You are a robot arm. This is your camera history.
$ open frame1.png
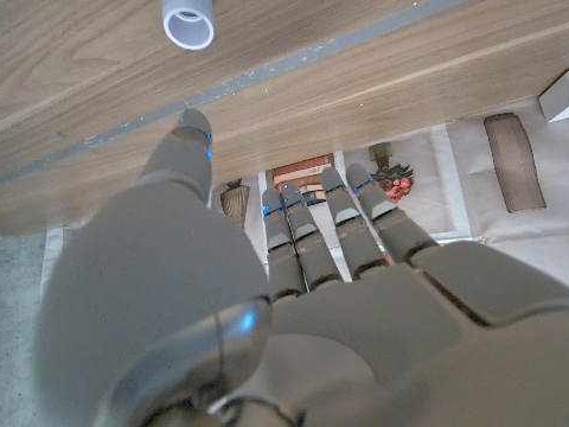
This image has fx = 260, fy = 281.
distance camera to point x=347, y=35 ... 266 mm
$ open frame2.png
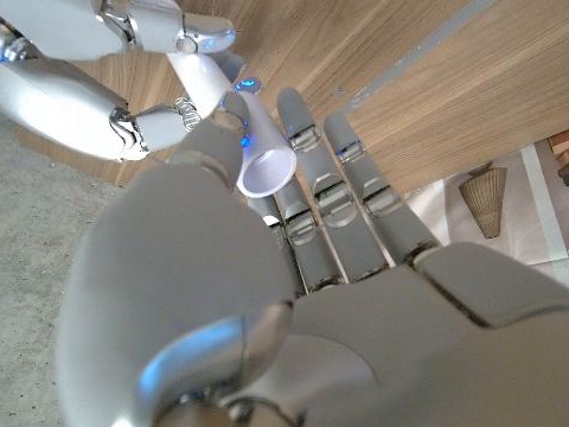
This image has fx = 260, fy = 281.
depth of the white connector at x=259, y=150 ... 129 mm
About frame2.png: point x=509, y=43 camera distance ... 316 mm
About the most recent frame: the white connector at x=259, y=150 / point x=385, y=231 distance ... 68 mm
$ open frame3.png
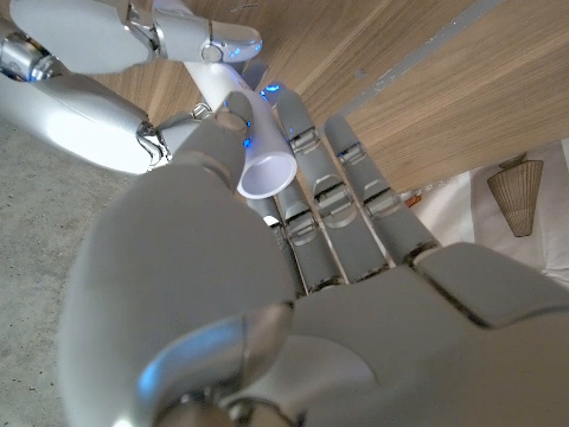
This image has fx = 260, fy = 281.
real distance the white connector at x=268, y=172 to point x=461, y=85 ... 369 mm
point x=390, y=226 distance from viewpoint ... 103 mm
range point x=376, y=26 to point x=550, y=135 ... 323 mm
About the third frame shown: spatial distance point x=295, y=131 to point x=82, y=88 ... 137 mm
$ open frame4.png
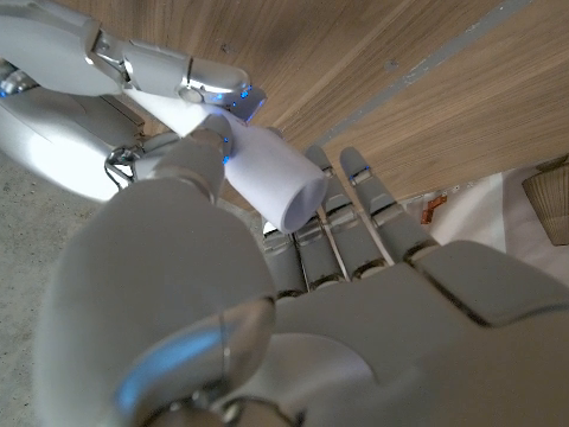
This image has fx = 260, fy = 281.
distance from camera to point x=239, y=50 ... 391 mm
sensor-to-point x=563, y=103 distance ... 334 mm
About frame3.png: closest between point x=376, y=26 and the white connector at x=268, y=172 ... The white connector at x=268, y=172
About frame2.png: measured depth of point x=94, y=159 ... 670 mm
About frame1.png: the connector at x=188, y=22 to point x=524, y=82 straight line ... 467 mm
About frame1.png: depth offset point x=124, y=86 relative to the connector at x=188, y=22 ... 101 mm
